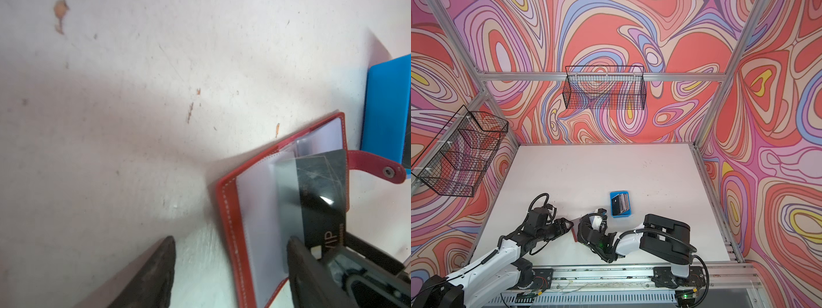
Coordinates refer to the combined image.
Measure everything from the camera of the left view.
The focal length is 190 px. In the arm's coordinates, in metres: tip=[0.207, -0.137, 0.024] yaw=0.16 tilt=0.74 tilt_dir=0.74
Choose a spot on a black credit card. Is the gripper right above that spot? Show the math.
Black credit card: at (321, 184)
Spot straight below the gripper: (207, 232)
Error right in the picture ≈ 0.070 m
Error up in the picture ≈ 0.019 m
Picture right, in the arm's axes = (cos(yaw), sin(yaw)) = (cos(0.16), sin(0.16)) = (0.987, 0.159)
Picture up, in the arm's axes = (-sin(yaw), cos(yaw)) = (-0.159, 0.987)
Move = error right × picture right + error up × picture up = 0.070 × (0.987, 0.159) + 0.019 × (-0.159, 0.987) = (0.066, 0.030) m
Target = tip + move = (0.207, -0.137) + (0.066, 0.030) = (0.273, -0.107) m
Length of the move = √(0.066² + 0.030²) = 0.072 m
Lined up (within 0.02 m)? 0.072 ≥ 0.02, so no
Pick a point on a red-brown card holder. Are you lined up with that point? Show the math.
Red-brown card holder: at (230, 208)
Spot straight below the gripper: (207, 232)
Error right in the picture ≈ 0.010 m
Error up in the picture ≈ 0.013 m
Picture right, in the arm's axes = (cos(yaw), sin(yaw)) = (cos(0.16), sin(0.16)) = (0.987, 0.159)
Picture up, in the arm's axes = (-sin(yaw), cos(yaw)) = (-0.159, 0.987)
Move = error right × picture right + error up × picture up = 0.010 × (0.987, 0.159) + 0.013 × (-0.159, 0.987) = (0.008, 0.014) m
Target = tip + move = (0.207, -0.137) + (0.008, 0.014) = (0.215, -0.123) m
Length of the move = √(0.008² + 0.014²) = 0.016 m
Lined up (within 0.02 m)? 0.016 < 0.02, so yes
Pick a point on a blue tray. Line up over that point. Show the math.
Blue tray: at (384, 103)
Spot straight below the gripper: (207, 232)
Error right in the picture ≈ 0.215 m
Error up in the picture ≈ 0.077 m
Picture right, in the arm's axes = (cos(yaw), sin(yaw)) = (cos(0.16), sin(0.16)) = (0.987, 0.159)
Picture up, in the arm's axes = (-sin(yaw), cos(yaw)) = (-0.159, 0.987)
Move = error right × picture right + error up × picture up = 0.215 × (0.987, 0.159) + 0.077 × (-0.159, 0.987) = (0.200, 0.110) m
Target = tip + move = (0.207, -0.137) + (0.200, 0.110) = (0.407, -0.027) m
Length of the move = √(0.200² + 0.110²) = 0.228 m
Lined up before the move (within 0.02 m)? 0.228 ≥ 0.02, so no
